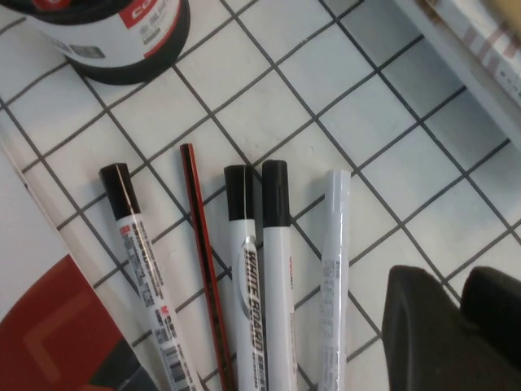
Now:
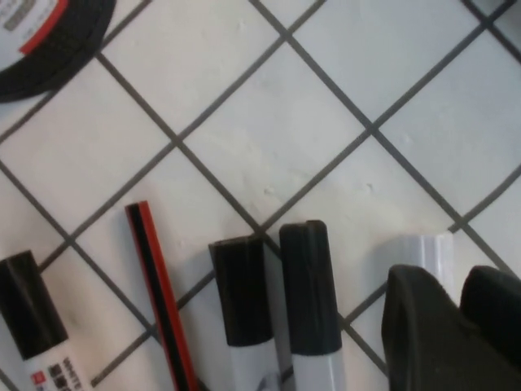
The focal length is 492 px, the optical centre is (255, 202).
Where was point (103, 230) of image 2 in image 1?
[165, 159]
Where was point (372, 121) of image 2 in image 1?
[315, 114]
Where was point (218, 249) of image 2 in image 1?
[229, 169]
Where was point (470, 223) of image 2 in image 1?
[361, 171]
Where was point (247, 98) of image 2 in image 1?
[251, 96]
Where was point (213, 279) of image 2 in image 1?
[224, 190]
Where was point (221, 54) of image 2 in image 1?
[239, 72]
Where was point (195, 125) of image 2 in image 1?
[222, 107]
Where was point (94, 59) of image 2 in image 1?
[171, 68]
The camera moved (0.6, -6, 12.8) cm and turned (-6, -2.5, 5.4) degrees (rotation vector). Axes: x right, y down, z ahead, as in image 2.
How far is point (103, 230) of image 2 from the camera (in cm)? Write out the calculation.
In image 1: (165, 159)
Lens distortion: small
Without the rotation = (165, 159) rotated by (6, 2.5, -5.4) degrees = (180, 115)
Disparity in y = 115 - 230 = -115 px
Pixels from centre = 115 - 202 = -87 px
Depth = (focal length · move down - pixels from centre · move ahead) / disparity = (492 · (-6) - (-87) · 12.8) / (-115) = (-2952 - (-1113.6)) / (-115) = -1838.4 / (-115) = 16.0 cm
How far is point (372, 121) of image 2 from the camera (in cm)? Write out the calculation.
In image 1: (315, 114)
Lens distortion: small
Without the rotation = (315, 114) rotated by (6, 2.5, -5.4) degrees = (327, 52)
Disparity in y = 52 - 121 = -69 px
Pixels from centre = 52 - 202 = -150 px
Depth = (focal length · move down - pixels from centre · move ahead) / disparity = (492 · (-6) - (-150) · 12.8) / (-69) = (-2952 - (-1920)) / (-69) = -1032 / (-69) = 15.0 cm
